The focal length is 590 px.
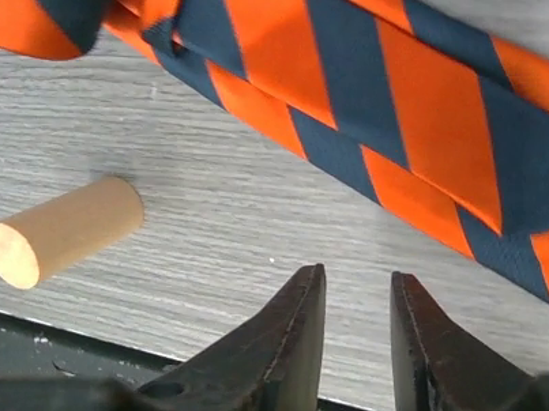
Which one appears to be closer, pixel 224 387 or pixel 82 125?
pixel 224 387

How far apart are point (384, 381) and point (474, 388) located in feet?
0.48

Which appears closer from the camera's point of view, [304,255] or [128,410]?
[128,410]

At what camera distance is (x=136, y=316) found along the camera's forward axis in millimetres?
268

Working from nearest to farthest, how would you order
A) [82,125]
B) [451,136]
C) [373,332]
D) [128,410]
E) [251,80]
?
[128,410] < [451,136] < [251,80] < [373,332] < [82,125]

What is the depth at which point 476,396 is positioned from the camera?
0.07 meters

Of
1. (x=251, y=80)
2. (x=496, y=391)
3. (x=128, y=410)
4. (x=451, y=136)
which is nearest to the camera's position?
(x=128, y=410)

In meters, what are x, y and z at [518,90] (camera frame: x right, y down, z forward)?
(0.065, -0.031, 0.151)

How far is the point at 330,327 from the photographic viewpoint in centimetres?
21.6

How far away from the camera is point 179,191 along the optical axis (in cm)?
23.0

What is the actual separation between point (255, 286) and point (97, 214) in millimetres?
63

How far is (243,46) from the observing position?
0.596ft

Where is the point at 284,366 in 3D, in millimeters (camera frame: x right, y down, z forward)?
(2, 25, 91)

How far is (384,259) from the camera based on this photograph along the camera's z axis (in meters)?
0.19

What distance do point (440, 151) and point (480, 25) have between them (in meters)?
0.04

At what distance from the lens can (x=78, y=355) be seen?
297 mm

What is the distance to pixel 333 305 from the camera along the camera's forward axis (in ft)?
0.70

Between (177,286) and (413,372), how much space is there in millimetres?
165

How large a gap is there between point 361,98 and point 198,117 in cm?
6.8

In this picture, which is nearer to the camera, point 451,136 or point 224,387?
point 224,387

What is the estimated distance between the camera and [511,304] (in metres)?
0.18

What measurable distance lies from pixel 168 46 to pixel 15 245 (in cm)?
8.1

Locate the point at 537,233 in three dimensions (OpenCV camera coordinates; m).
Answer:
(0.074, 0.008, 0.157)
